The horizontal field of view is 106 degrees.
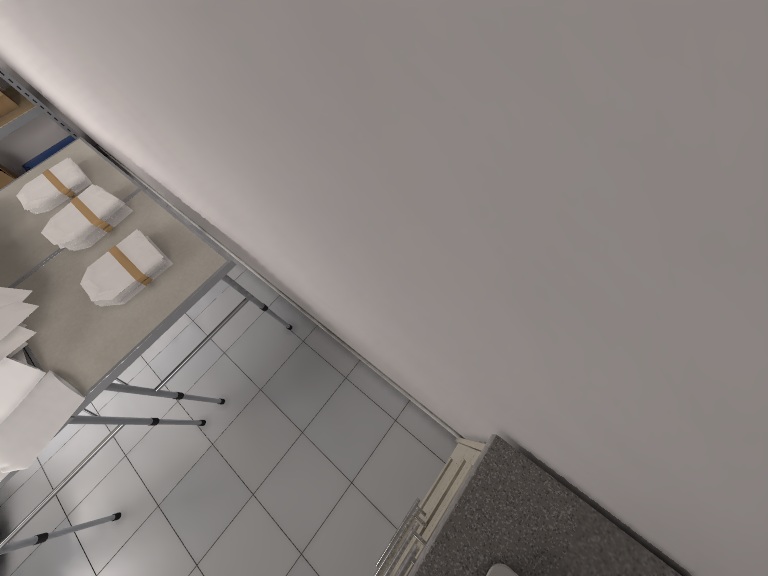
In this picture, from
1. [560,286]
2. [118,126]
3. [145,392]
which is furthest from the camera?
[145,392]

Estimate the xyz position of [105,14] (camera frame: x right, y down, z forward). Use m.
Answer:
(-0.200, -0.197, 0.210)

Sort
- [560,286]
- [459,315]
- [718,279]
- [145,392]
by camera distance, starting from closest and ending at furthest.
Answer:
[718,279], [560,286], [459,315], [145,392]

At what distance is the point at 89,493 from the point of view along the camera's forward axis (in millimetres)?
1357

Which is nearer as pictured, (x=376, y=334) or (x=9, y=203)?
(x=376, y=334)

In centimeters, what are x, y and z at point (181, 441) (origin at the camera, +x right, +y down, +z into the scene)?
(-97.5, 73.9, 140.7)

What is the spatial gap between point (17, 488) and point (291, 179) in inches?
90.77

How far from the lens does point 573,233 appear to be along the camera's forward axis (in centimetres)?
9.7

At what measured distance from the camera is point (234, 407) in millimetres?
1448

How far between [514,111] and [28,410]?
1.300 meters

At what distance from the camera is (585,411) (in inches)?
8.01

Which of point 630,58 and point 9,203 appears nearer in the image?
point 630,58

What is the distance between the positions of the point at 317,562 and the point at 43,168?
2055 millimetres

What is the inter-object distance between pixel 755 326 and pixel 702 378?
0.039 m

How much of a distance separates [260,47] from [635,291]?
0.177 metres

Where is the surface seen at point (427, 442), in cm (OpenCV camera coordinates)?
(19.1, 67.9, 128.6)

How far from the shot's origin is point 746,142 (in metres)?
0.056

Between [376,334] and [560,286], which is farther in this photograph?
[376,334]

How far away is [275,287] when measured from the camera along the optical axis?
160.4cm

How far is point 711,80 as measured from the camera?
53 millimetres

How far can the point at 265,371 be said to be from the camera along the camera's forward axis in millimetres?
1509

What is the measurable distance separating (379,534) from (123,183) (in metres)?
1.760

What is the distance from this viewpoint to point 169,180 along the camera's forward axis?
854 millimetres
